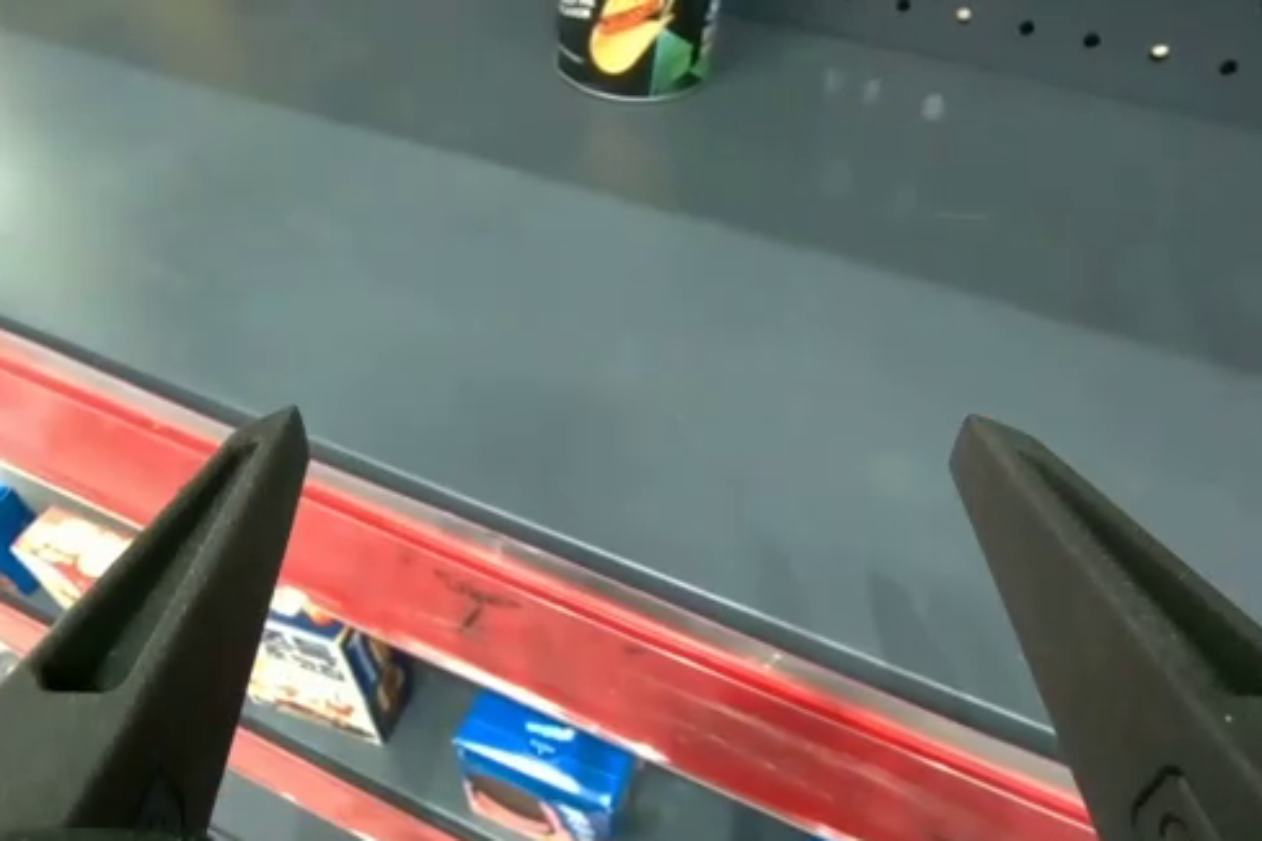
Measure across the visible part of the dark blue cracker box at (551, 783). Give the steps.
Actual span: about 9.0 cm
Edges: (457, 740), (619, 814)
Span in pixels = sqrt((619 - 457)^2 + (814 - 740)^2) = 178 px
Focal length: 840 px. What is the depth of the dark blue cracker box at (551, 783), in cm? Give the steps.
Distance = focal length * actual span / span in pixels = 840 * 9.0 / 178 = 42.5 cm
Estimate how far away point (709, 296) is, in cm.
27.3
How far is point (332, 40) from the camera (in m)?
0.353
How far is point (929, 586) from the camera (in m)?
0.214
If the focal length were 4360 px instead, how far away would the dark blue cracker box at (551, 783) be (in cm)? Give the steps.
Distance = focal length * actual span / span in pixels = 4360 * 9.0 / 178 = 220.4 cm
